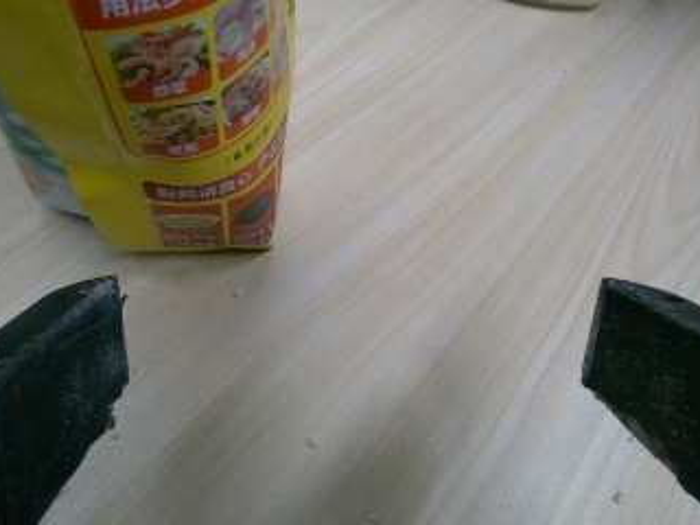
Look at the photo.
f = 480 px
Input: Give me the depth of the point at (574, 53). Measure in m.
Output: approximately 0.242 meters
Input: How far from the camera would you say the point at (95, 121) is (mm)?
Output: approximately 80 millimeters
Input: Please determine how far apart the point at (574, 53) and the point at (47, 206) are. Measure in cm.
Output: approximately 24.4 centimeters
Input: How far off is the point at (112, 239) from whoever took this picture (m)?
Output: approximately 0.123 meters
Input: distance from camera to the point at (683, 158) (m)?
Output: approximately 0.212 meters
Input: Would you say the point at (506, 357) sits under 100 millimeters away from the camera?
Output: no
